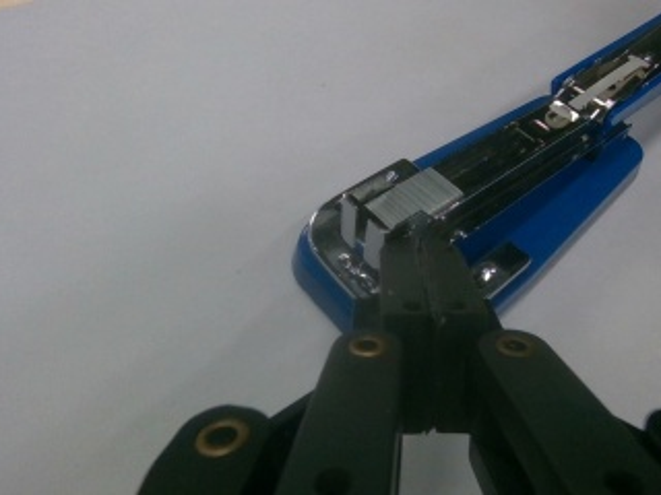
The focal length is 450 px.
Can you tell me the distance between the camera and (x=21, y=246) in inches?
5.76

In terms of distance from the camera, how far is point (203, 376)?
0.394ft

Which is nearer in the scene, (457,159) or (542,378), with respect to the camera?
(542,378)

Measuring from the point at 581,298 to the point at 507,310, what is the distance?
0.03m

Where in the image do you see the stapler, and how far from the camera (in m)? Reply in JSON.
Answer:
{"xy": [556, 174], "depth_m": 0.134}

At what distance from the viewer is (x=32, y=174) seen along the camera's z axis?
0.17m

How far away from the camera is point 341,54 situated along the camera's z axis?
0.21 meters

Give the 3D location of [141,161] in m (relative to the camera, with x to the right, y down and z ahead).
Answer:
(-0.068, -0.031, 0.170)

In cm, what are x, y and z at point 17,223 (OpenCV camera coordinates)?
(-9.9, -0.8, 15.2)

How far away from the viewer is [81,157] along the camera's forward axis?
0.17 metres

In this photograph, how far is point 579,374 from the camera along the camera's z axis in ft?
0.39

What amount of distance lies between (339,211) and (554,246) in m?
0.07

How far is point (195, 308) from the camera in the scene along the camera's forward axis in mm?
133

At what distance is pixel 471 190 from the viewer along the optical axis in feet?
0.39

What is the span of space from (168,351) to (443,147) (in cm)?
11.1

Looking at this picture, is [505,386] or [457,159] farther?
[457,159]
